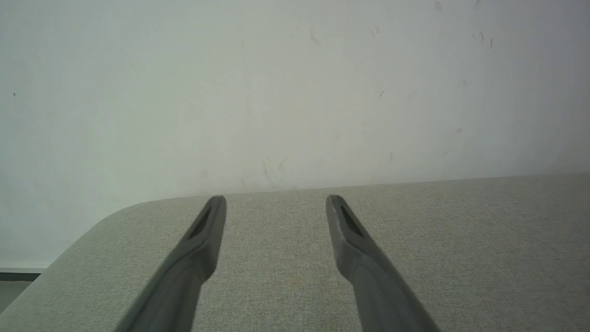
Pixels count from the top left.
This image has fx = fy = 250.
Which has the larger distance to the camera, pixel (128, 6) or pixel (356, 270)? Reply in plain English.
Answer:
Pixel (128, 6), by depth.
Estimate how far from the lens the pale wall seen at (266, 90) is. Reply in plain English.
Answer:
475mm.
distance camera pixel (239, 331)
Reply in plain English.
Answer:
208mm, roughly.
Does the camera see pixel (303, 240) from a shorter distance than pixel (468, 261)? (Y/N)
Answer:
N
